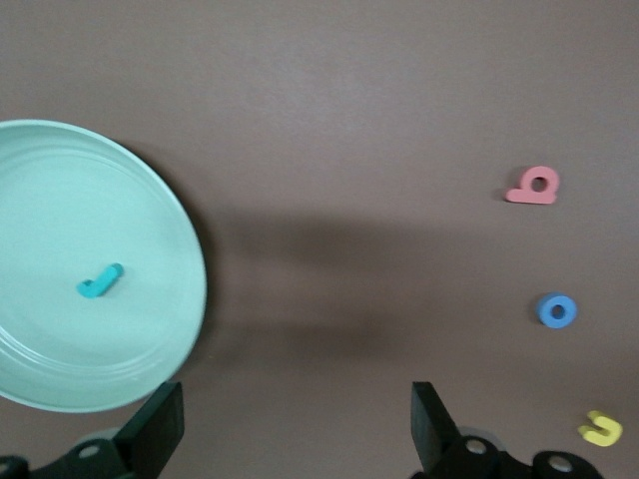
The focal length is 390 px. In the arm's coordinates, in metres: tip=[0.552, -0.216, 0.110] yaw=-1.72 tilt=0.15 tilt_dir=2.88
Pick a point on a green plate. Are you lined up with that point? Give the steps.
Green plate: at (191, 300)
Spot straight below the gripper: (311, 291)
Offset right in the picture ≈ -0.079 m
Offset up in the picture ≈ 0.002 m
Picture right, in the arm's axes = (cos(yaw), sin(yaw)) = (cos(-1.72), sin(-1.72)) = (-0.149, -0.989)
Picture up, in the arm's axes = (-sin(yaw), cos(yaw)) = (0.989, -0.149)
Move = offset right × picture right + offset up × picture up = -0.079 × (-0.149, -0.989) + 0.002 × (0.989, -0.149) = (0.014, 0.078) m
Goal = tip + move = (0.552, -0.216) + (0.014, 0.078) = (0.566, -0.138) m
Length of the move = √(0.014² + 0.078²) = 0.079 m
Lined up (within 0.02 m)? 0.079 ≥ 0.02, so no
